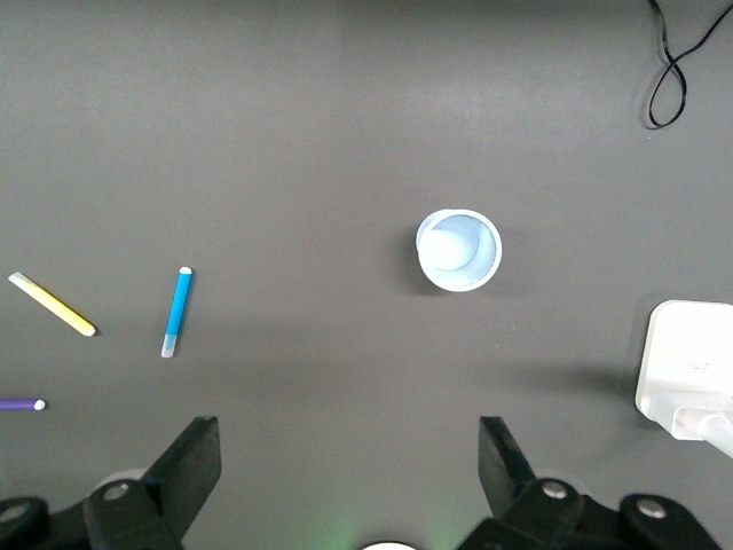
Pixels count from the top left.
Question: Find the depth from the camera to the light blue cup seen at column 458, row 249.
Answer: 560 millimetres

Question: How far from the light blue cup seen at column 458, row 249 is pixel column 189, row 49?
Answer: 415 millimetres

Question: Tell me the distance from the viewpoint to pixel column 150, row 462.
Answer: 658 millimetres

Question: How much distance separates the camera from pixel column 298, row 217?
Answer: 577 millimetres

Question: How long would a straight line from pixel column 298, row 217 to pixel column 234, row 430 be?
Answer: 325 millimetres

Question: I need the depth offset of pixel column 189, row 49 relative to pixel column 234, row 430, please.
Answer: -100 millimetres

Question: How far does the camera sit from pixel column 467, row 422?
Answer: 623 millimetres

